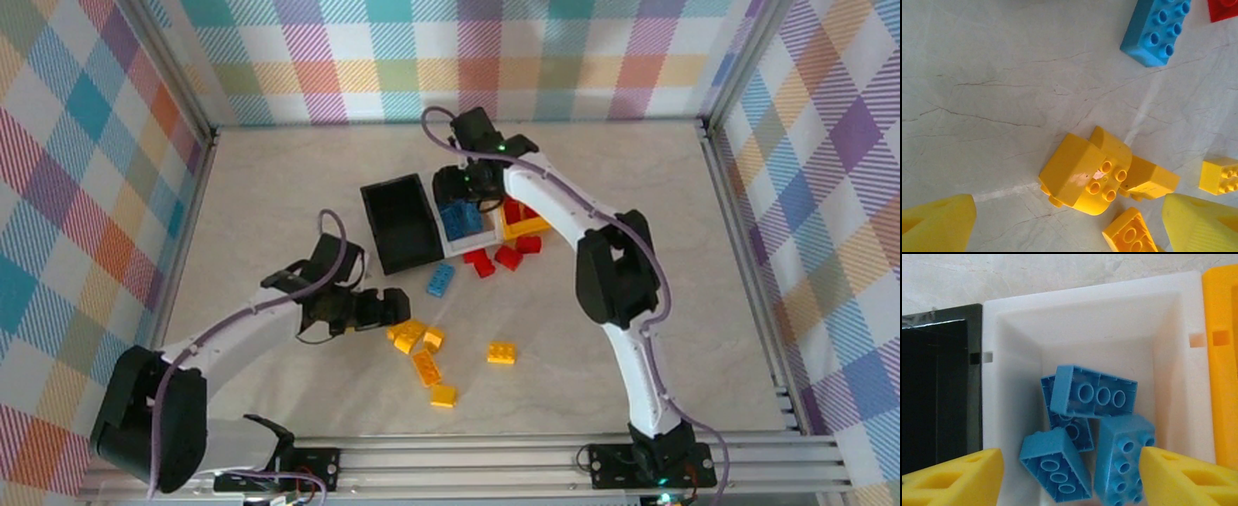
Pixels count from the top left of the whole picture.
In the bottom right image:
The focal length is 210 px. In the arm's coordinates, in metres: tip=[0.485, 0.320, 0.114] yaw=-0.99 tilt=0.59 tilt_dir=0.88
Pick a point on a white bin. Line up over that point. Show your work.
White bin: at (1086, 312)
Spot straight below the gripper: (1087, 436)
Error right in the image ~ 0.006 m
Error up in the image ~ 0.080 m
Image right, in the arm's axes = (cos(yaw), sin(yaw)) = (cos(-0.99), sin(-0.99)) = (0.549, -0.836)
Image up, in the arm's axes = (-sin(yaw), cos(yaw)) = (0.836, 0.549)
Move = error right * image right + error up * image up = 0.006 * (0.549, -0.836) + 0.080 * (0.836, 0.549) = (0.070, 0.039) m
Goal = tip + move = (0.485, 0.320) + (0.070, 0.039) = (0.555, 0.359) m
Distance to move = sqrt(0.070**2 + 0.039**2) = 0.080 m
Lined up to begin with (within 0.02 m)? 0.080 >= 0.02, so no
